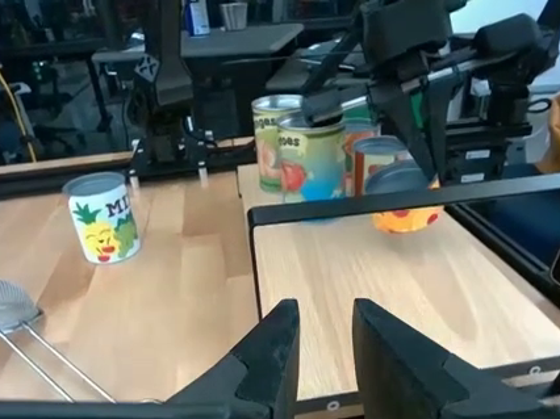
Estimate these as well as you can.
**Can I get the width of the pineapple can at (97, 191)? Use inches. Roughly is fine.**
2 in

**Report the longest visible dimension of the pineapple can at (97, 191). Use inches. Roughly is fine.**
4 in

**What's the distance between the yellow-green labelled can at (310, 146) and the pineapple can at (97, 191)? Use inches. Roughly is fine.**
9 in

